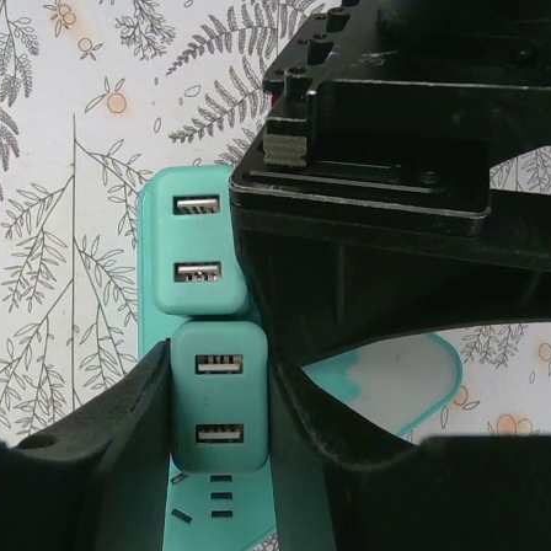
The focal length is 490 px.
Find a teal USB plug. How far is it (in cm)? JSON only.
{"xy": [219, 357], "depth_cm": 12.8}
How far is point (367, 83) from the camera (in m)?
0.09
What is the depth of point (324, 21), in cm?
13.0
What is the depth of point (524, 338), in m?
0.23
